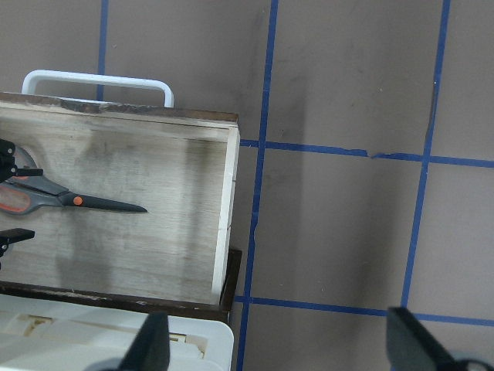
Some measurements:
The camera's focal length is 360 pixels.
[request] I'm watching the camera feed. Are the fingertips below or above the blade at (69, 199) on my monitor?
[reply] Below.
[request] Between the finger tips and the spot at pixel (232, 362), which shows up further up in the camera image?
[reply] The finger tips.
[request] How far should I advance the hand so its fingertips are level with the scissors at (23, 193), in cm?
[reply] 26.3cm.
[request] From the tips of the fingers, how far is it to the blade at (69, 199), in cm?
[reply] 34.4cm.
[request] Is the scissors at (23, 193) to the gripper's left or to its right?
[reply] Left.
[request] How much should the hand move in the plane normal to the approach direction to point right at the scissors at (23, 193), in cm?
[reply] Left 27.8cm, then up 2.5cm.
